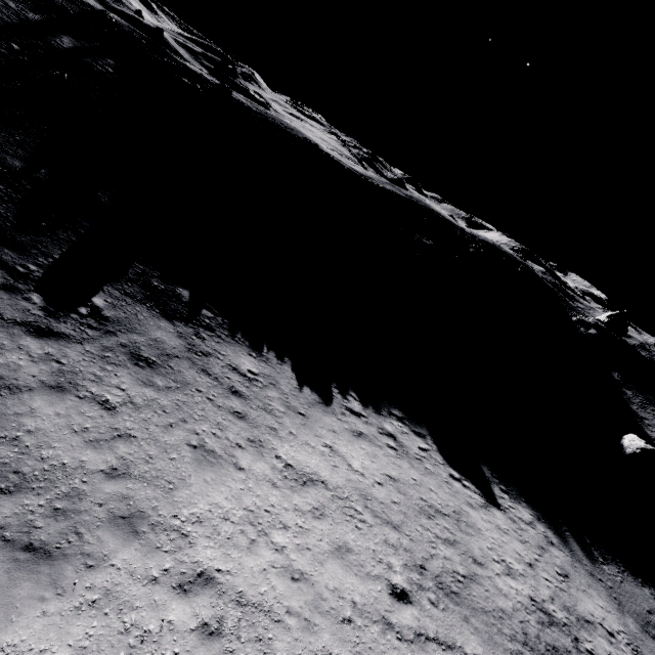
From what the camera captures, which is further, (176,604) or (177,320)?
(177,320)

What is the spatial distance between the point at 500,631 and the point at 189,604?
980 cm

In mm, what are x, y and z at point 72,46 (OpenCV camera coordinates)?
(-17043, -18751, 21859)

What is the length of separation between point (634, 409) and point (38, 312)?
42724 millimetres

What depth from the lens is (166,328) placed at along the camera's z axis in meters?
12.8

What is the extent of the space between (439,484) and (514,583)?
403 cm

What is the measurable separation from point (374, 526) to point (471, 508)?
614 centimetres

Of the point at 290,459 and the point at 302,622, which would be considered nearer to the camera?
the point at 302,622

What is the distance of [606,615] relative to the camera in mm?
14062

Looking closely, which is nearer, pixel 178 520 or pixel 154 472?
pixel 178 520

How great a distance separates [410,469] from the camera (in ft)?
46.9

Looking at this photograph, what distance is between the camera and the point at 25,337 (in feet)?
31.3

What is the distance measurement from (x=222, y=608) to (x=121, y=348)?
8173 millimetres

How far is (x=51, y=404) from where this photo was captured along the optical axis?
8.60 meters

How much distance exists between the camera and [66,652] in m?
5.70

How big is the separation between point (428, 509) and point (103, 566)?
10818mm

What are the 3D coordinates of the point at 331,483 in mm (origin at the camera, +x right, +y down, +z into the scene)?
(125, 5432, 11398)

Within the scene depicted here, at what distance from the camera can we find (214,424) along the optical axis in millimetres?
10812

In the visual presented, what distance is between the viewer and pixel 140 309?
41.8ft

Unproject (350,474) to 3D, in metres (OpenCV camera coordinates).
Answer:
(0.86, 5.48, 12.21)

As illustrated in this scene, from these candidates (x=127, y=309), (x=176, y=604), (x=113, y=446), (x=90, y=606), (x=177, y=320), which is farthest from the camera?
(x=177, y=320)

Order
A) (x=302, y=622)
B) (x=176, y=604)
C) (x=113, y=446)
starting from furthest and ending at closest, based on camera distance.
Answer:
(x=113, y=446) > (x=302, y=622) > (x=176, y=604)

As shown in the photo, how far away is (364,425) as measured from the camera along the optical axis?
15.0 metres
